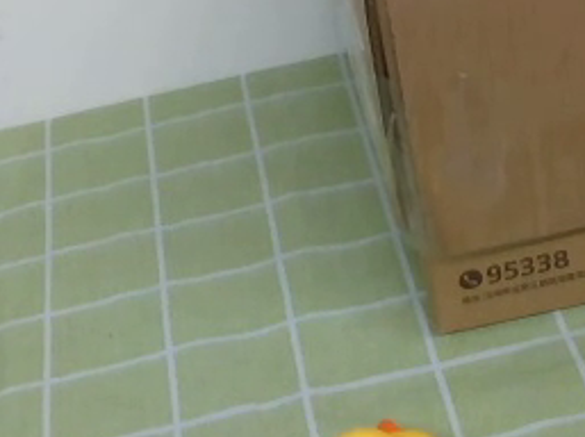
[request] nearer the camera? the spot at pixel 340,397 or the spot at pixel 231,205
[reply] The spot at pixel 340,397.
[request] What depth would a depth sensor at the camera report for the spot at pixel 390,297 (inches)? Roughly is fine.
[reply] 20 inches.
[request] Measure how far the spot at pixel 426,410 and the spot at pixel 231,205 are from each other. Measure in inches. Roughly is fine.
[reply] 6 inches.
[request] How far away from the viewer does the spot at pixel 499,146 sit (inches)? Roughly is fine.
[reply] 17 inches.
